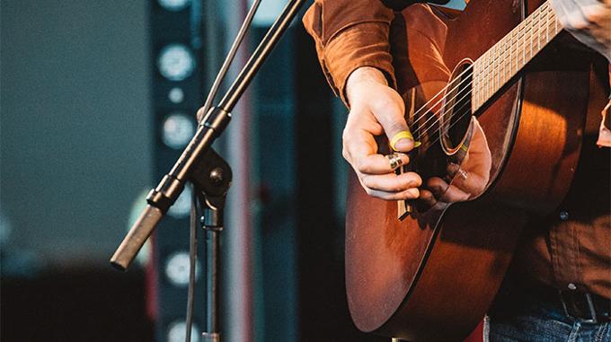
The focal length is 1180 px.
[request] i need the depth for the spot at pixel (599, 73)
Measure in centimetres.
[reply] 109.7 cm or so.
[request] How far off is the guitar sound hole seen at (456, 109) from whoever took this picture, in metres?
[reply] Estimated at 1.232 m.
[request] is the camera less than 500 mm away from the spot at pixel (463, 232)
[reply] no
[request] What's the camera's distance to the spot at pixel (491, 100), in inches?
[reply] 45.1 in or so.
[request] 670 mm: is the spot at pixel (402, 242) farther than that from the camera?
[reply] yes
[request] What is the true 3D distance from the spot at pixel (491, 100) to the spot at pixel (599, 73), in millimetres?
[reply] About 108 mm apart.
